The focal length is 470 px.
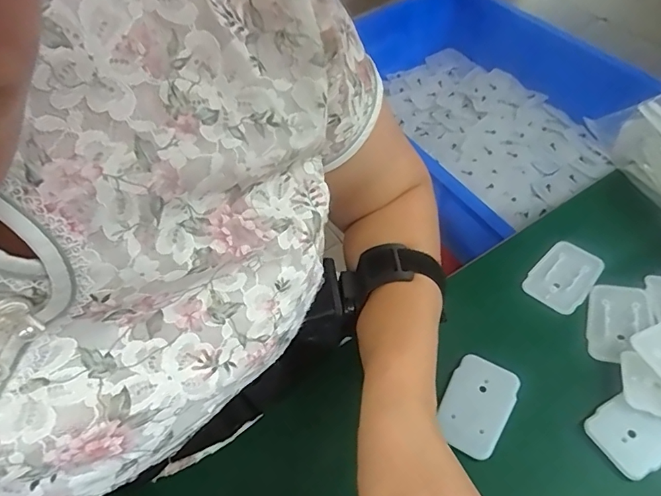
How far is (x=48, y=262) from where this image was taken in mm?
161

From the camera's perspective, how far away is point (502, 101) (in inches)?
32.34

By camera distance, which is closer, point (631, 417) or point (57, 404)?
point (57, 404)

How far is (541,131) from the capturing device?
790 millimetres

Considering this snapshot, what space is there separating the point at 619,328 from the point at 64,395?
14.46 inches

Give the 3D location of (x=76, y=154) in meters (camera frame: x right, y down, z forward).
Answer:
(-0.091, -0.033, 0.168)

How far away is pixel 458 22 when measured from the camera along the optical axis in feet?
3.00

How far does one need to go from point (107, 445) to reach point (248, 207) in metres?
0.12

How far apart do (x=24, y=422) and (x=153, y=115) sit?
0.13m

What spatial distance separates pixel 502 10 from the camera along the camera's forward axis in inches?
33.29

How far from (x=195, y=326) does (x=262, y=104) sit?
0.11m

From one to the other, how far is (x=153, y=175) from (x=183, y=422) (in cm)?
13.0

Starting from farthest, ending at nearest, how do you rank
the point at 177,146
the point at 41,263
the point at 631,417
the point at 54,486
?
the point at 631,417, the point at 54,486, the point at 177,146, the point at 41,263

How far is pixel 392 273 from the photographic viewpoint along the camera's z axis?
0.991 feet

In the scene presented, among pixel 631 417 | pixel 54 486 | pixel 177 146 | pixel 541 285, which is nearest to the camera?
pixel 177 146

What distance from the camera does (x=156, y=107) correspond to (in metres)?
0.18

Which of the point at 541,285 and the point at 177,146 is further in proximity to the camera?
the point at 541,285

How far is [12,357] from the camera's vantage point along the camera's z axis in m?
0.19

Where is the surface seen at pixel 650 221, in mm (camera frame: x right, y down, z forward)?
(277, -23, 404)

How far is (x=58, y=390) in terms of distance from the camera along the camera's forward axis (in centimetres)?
19.7

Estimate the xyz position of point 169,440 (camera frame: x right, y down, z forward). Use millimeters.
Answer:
(-82, 98, 237)

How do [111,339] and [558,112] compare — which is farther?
[558,112]

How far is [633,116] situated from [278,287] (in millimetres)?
374
